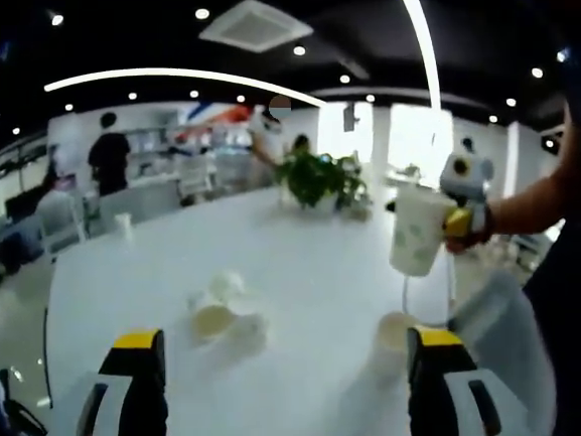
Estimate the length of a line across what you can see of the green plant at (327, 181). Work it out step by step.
Real size ≈ 37.3 cm
Opposite edges: (277, 177), (365, 184)
Apparent size = √((365 − 277)² + (184 − 177)²) = 88 px
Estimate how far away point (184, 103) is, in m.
4.101
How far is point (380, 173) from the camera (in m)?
4.968
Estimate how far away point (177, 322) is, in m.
0.353
